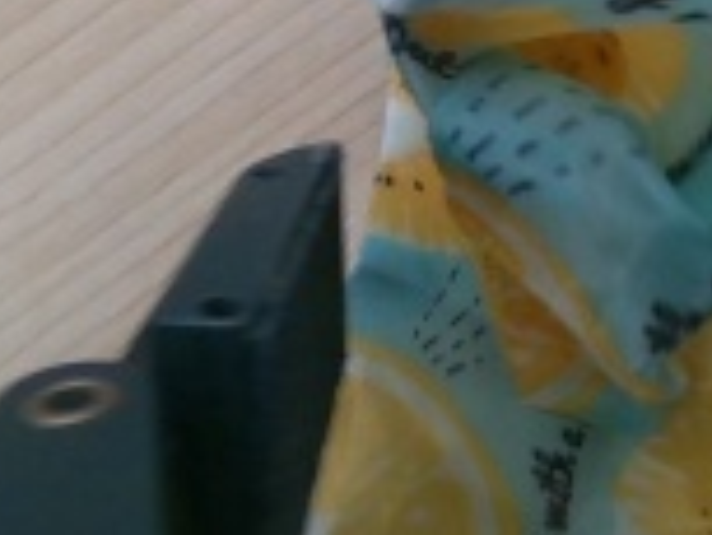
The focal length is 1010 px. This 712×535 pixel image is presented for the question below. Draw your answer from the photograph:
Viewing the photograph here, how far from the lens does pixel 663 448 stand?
0.13m

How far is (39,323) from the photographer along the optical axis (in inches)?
6.99

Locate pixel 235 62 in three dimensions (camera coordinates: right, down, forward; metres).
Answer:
(-0.023, -0.039, 0.192)

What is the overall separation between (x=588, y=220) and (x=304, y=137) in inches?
3.62

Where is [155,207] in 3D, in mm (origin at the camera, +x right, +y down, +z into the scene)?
(-35, -11, 182)

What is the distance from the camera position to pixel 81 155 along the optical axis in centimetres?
19.0

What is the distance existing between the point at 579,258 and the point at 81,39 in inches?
5.28

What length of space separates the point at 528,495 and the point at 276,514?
0.178 feet

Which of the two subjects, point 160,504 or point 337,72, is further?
point 337,72

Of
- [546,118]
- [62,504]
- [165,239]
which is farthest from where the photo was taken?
[165,239]

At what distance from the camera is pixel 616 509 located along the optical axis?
0.447 ft

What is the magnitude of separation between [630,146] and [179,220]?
0.338 feet

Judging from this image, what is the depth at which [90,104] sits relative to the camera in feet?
0.64

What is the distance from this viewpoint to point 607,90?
0.318 feet

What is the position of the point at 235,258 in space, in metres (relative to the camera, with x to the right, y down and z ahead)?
(-0.010, -0.001, 0.084)

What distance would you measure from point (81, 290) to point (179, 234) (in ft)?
0.06

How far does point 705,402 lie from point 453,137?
5.3 cm

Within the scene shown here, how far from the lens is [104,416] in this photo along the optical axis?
0.230 ft

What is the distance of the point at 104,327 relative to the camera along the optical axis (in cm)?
17.5

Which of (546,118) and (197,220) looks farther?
(197,220)

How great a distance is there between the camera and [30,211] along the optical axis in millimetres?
187

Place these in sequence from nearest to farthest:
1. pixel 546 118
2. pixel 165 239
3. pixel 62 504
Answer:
pixel 62 504
pixel 546 118
pixel 165 239
